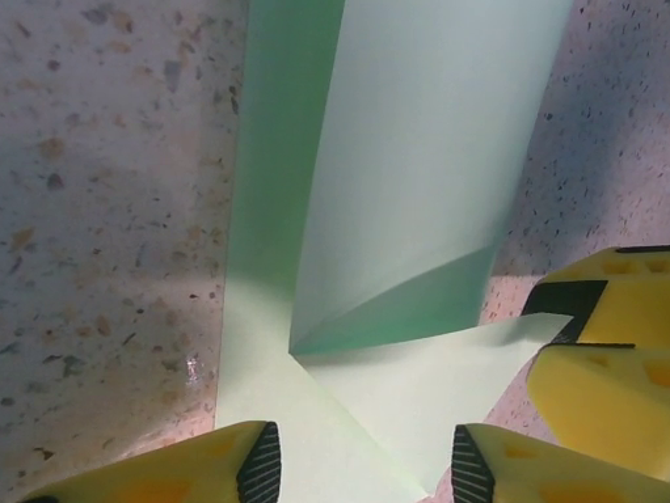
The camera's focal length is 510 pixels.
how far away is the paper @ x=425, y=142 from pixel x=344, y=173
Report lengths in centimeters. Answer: 2.6cm
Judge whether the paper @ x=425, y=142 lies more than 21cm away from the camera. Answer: Nope
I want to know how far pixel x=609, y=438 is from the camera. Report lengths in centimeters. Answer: 11.0cm
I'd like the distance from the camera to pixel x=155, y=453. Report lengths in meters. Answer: 0.076m
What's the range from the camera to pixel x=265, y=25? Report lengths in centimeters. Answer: 8.4cm
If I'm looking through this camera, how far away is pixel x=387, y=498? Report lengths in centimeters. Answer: 16.9cm
